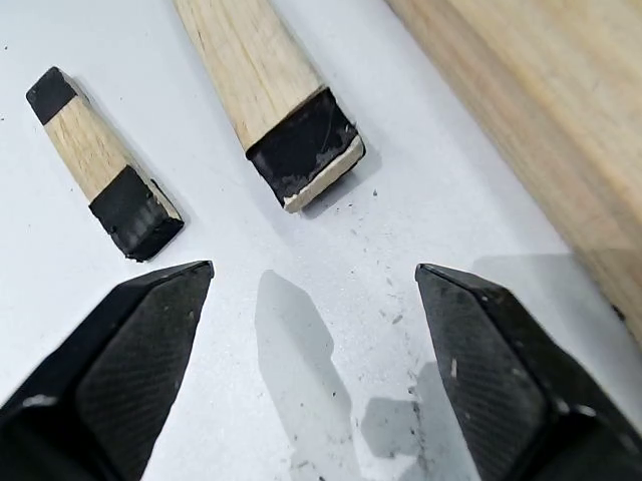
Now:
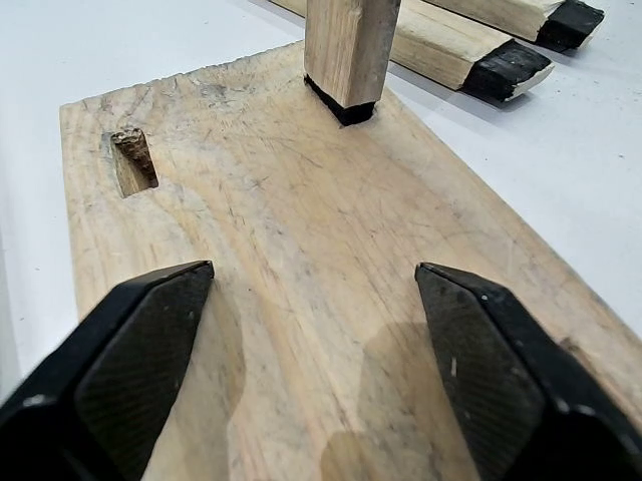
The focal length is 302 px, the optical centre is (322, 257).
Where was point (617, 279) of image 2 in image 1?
out of view
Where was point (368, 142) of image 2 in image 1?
out of view
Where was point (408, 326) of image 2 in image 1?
moved
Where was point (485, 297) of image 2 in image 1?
on the gripper
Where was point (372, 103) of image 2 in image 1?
out of view
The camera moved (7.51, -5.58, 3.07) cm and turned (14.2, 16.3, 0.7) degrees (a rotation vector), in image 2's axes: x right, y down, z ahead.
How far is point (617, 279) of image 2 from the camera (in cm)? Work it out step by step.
Match in image 1: out of view, so can't triangulate
Estimated depth ≈ 12.1 cm
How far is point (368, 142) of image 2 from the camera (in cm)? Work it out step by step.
Match in image 1: out of view, so can't triangulate
Estimated depth ≈ 13.3 cm
